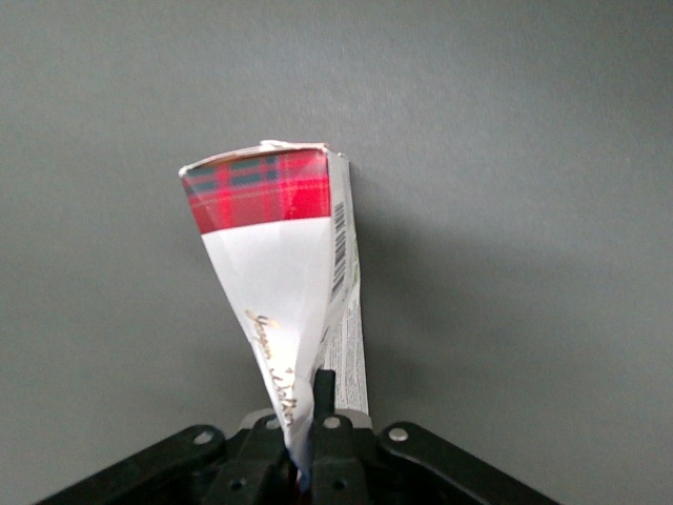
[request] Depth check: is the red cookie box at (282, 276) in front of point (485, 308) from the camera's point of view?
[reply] Yes.
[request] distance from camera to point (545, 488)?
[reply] Roughly 229 millimeters.
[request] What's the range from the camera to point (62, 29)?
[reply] Roughly 216 millimeters.
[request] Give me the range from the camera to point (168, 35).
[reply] Roughly 209 millimeters.
